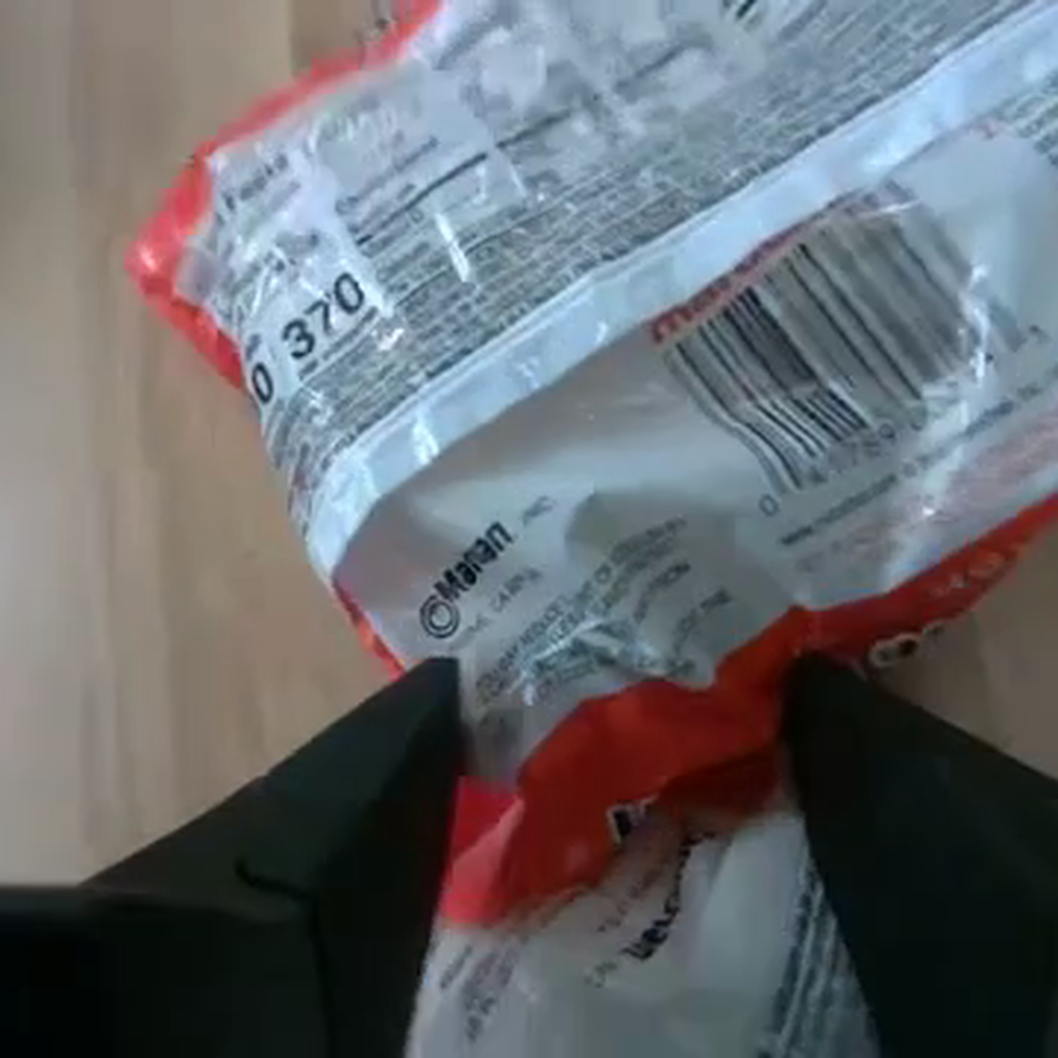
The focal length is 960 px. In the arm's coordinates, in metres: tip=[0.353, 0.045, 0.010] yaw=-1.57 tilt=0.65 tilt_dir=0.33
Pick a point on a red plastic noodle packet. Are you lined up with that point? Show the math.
Red plastic noodle packet: at (700, 295)
Going straight down, the gripper lands at: (641, 703)
Offset right in the image ≈ 0.009 m
Offset up in the image ≈ 0.045 m
Image right, in the arm's axes = (cos(yaw), sin(yaw)) = (cos(-1.57), sin(-1.57)) = (0.001, -1.000)
Image up, in the arm's axes = (-sin(yaw), cos(yaw)) = (1.000, 0.001)
Move = offset right × image right + offset up × image up = 0.009 × (0.001, -1.000) + 0.045 × (1.000, 0.001) = (0.045, -0.009) m
Target = tip + move = (0.353, 0.045) + (0.045, -0.009) = (0.398, 0.036) m
Distance to move = √(0.045² + (-0.009)²) = 0.046 m
Lined up (within 0.02 m)? 0.046 ≥ 0.02, so no
